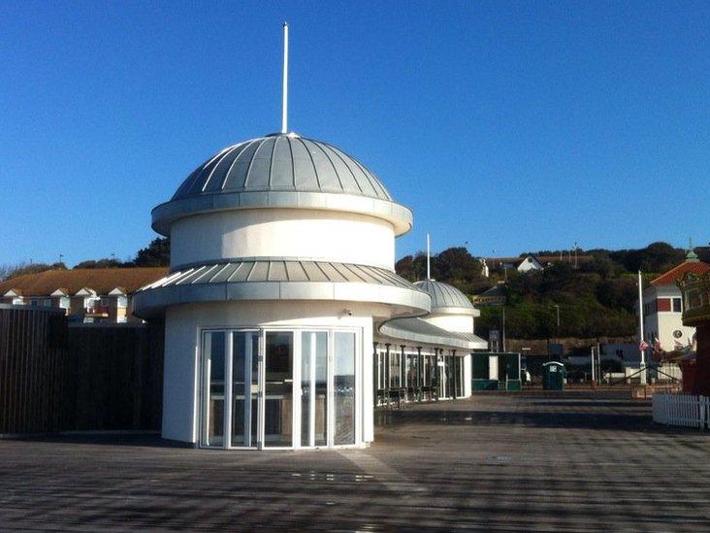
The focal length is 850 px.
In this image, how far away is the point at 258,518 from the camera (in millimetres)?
9476

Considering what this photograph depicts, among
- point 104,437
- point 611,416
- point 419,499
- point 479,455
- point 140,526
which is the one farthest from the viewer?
point 611,416

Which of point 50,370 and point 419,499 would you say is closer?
point 419,499

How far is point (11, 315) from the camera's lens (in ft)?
62.5

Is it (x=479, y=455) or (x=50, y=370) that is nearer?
(x=479, y=455)

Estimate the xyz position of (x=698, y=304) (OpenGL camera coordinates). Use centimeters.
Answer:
(971, -107, -2422)

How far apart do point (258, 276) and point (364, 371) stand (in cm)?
291

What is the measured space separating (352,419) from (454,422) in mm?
8948

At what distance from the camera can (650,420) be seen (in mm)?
26158

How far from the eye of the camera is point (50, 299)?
69.2 m

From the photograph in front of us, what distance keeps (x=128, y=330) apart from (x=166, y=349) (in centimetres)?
288

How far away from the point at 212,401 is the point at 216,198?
397 cm

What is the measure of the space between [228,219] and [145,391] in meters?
5.80

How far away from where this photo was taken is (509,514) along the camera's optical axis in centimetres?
995

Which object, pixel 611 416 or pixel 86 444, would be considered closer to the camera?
pixel 86 444

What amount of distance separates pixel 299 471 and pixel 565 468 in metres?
4.47

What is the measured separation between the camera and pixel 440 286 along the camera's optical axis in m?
43.1

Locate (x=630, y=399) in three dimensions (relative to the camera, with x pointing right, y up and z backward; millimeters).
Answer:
(13628, -6566, -42295)

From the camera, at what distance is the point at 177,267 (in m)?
18.0

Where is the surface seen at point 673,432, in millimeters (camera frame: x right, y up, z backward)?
(8061, -4199, -21695)

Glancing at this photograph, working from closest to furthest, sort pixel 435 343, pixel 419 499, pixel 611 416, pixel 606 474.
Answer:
1. pixel 419 499
2. pixel 606 474
3. pixel 611 416
4. pixel 435 343

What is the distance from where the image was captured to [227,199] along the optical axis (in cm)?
1666

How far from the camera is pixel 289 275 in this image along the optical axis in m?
16.1
